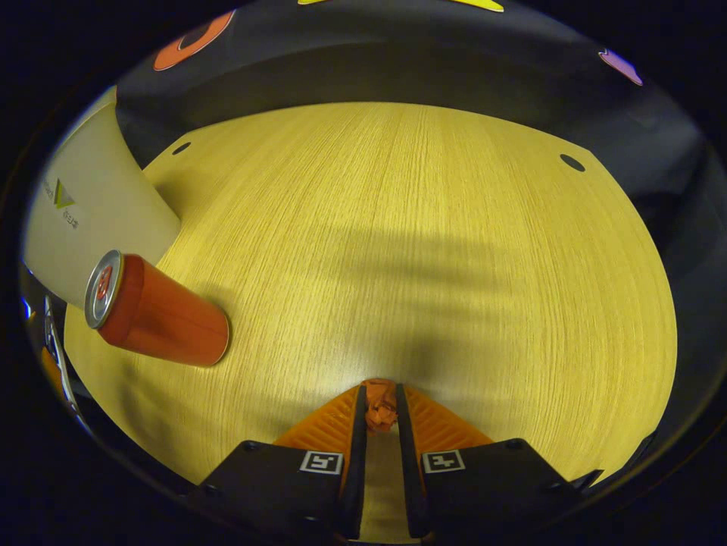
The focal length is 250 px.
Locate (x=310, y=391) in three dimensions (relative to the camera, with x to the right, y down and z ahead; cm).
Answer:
(-4.0, 9.5, 15.2)

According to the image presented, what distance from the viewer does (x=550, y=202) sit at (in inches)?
8.89

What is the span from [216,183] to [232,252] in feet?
0.526

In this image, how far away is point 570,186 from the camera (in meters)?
0.243

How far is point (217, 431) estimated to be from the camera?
0.133 m

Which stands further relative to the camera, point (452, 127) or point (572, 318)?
point (452, 127)

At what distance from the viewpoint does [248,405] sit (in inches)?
5.79

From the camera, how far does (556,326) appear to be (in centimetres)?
15.6

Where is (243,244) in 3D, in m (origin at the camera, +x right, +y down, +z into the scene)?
(-0.120, -0.032, 0.221)

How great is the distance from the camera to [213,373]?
0.525 feet

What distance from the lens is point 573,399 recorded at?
0.394 feet

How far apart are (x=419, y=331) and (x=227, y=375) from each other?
159mm

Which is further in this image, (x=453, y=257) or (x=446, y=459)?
(x=453, y=257)

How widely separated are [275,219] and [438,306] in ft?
0.597

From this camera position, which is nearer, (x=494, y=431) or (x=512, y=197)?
(x=494, y=431)

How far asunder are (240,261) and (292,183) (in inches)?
4.69

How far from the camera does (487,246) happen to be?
7.87 inches

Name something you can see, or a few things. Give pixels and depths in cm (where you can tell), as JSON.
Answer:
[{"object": "can", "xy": [157, 311]}, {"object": "paper", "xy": [380, 405], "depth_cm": 11.2}]
